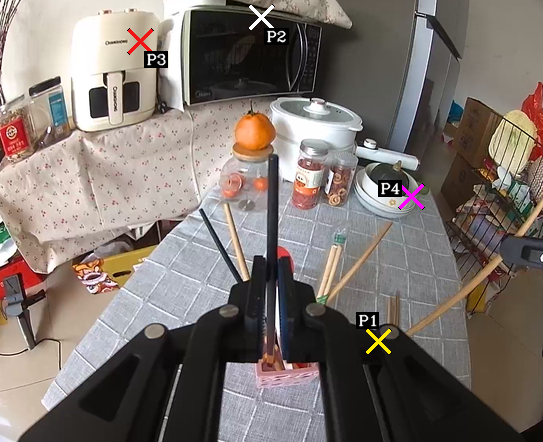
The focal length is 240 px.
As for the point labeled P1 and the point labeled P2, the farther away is the point labeled P2.
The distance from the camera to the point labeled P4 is 49.7cm.
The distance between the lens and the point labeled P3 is 36.4cm.
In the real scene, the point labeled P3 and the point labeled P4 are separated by 73.2cm, point to point.
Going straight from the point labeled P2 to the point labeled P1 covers 67.0cm.
